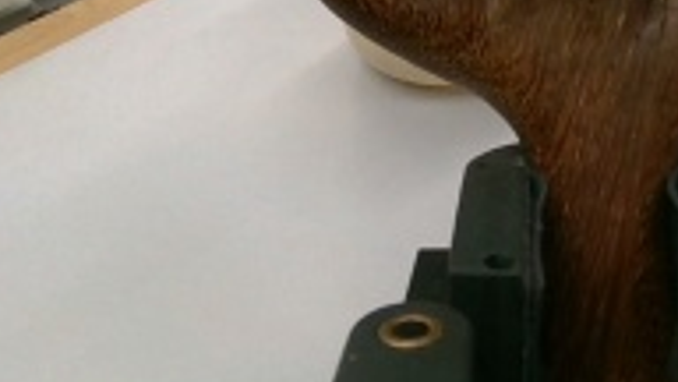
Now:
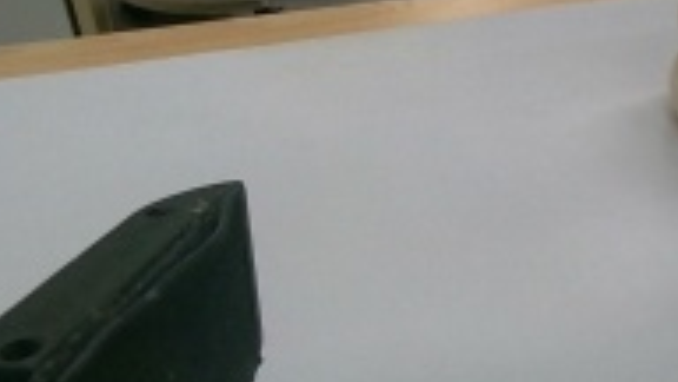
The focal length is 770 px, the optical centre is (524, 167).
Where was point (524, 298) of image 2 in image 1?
[196, 350]
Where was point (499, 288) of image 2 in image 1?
[169, 346]
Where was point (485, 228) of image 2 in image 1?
[154, 274]
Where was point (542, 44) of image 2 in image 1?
[223, 11]
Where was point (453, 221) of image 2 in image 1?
[118, 278]
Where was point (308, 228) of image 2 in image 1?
out of view
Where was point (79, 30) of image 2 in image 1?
out of view
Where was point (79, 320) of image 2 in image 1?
on the gripper
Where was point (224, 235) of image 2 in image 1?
on the gripper
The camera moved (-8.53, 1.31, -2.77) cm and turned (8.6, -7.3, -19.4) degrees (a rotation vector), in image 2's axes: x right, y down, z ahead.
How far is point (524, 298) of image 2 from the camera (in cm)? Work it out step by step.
Same point in image 1: (196, 350)
Lens distortion: small
Without the rotation = (196, 350) rotated by (-8.6, 7.3, 19.4) degrees = (236, 359)
Parallax in x = 236 - 524 = -288 px
Pixels from centre = 236 - 524 = -288 px
Depth = (focal length × move right - pixels from centre × move ahead) / parallax = (770 × (-8.53) - (-288) × (-2.77)) / (-288) = (-6568.1 - 797.76) / (-288) = -7365.86 / (-288) = 25.6 cm
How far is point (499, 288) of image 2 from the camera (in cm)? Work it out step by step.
Same point in image 1: (169, 346)
Lens distortion: small
Without the rotation = (169, 346) rotated by (-8.6, 7.3, 19.4) degrees = (214, 345)
Parallax in x = 214 - 499 = -285 px
Pixels from centre = 214 - 524 = -310 px
Depth = (focal length × move right - pixels from centre × move ahead) / parallax = (770 × (-8.53) - (-310) × (-2.77)) / (-285) = (-6568.1 - 858.7) / (-285) = -7426.8 / (-285) = 26.1 cm
